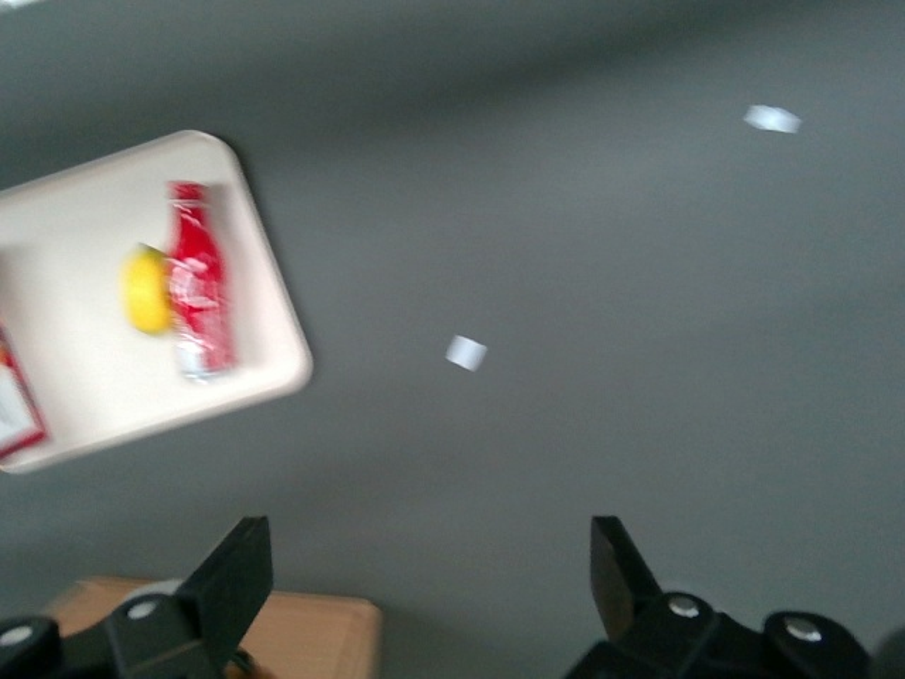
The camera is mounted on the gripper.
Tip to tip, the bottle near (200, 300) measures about 19.6 centimetres.
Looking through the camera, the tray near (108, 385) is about 57.4 centimetres away.
